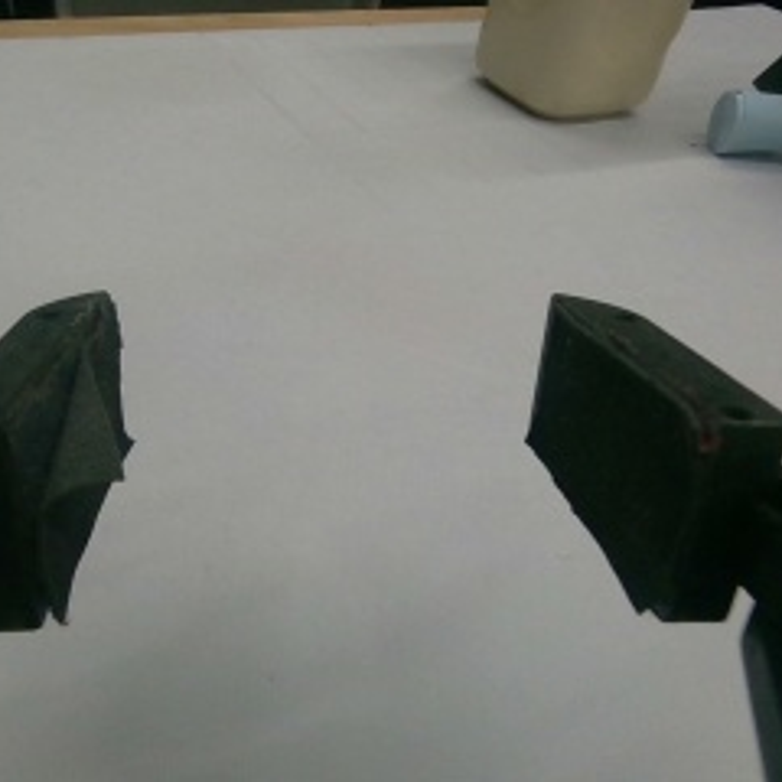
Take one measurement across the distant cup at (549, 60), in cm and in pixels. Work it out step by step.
Actual size ≈ 9.5 cm
Edges: (477, 60), (663, 60)
Size in pixels = 663 − 477 = 186 px
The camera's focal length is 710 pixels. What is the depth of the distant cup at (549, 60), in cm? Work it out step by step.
Distance from the camera = focal length × actual size / size in pixels = 710 × 9.5 / 186 = 36.3 cm
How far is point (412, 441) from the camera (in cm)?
19.5
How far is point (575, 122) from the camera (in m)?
0.38
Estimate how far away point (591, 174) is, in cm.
33.6
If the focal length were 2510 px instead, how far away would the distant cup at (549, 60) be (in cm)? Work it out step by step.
Distance from the camera = focal length × actual size / size in pixels = 2510 × 9.5 / 186 = 128.2 cm
